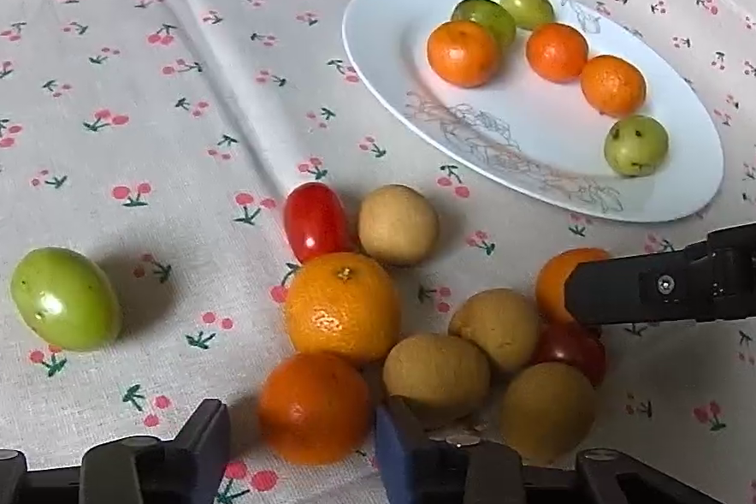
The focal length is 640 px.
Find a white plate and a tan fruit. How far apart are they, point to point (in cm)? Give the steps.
White plate: at (523, 130), depth ≈ 27.3 cm
Tan fruit: at (500, 319), depth ≈ 17.8 cm
Offset in the image plane ≈ 8.6 cm
Depth offset = 27.3 - 17.8 = 9.5 cm
Distance = √(offset in the image plane² + depth offset²) = √(8.6² + 9.5²) = 12.8 cm
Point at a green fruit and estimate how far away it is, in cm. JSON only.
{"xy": [62, 292], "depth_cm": 16.4}
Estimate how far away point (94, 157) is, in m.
0.23
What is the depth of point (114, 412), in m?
0.17
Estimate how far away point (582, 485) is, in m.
0.09
